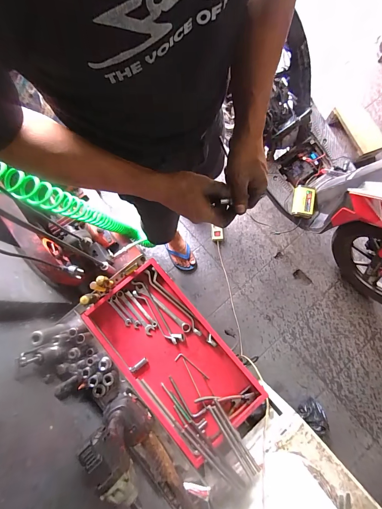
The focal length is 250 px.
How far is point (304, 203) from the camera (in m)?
1.035
